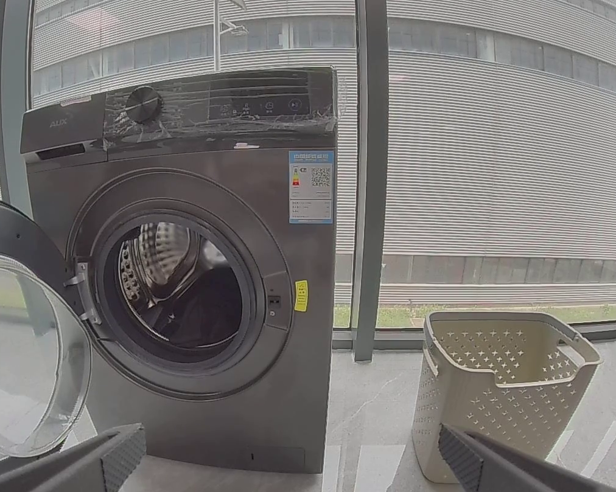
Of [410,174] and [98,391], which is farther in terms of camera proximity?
[410,174]

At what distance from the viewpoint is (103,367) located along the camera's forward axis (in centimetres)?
57.5

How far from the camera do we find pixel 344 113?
1.069 m

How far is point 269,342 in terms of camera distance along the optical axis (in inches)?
21.48

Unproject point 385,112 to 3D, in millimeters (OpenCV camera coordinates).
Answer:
(239, -409, 928)

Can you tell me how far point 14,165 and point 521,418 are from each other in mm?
1900

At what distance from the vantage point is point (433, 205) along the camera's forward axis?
43.04 inches

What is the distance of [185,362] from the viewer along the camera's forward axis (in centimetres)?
57.6

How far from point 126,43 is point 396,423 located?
162.0 cm

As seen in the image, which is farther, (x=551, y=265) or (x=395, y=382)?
(x=551, y=265)

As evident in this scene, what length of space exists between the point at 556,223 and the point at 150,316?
1.447m

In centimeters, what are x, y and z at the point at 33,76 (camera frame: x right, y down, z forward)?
(-118.4, -77.7, 100.7)

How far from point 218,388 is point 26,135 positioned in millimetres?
626

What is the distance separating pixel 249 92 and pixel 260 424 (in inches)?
24.27

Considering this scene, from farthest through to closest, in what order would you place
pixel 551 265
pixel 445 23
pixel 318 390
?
1. pixel 551 265
2. pixel 445 23
3. pixel 318 390

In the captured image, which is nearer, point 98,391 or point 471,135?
point 98,391

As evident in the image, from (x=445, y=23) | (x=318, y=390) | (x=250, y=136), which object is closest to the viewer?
(x=250, y=136)

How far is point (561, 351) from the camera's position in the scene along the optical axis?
647 millimetres

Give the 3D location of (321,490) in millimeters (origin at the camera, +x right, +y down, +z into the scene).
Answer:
(40, 556, 602)

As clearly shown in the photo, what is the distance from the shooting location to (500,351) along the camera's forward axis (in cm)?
75.2

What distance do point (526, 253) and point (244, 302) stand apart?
1157 millimetres

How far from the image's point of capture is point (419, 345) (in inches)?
46.64

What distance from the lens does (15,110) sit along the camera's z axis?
3.212ft
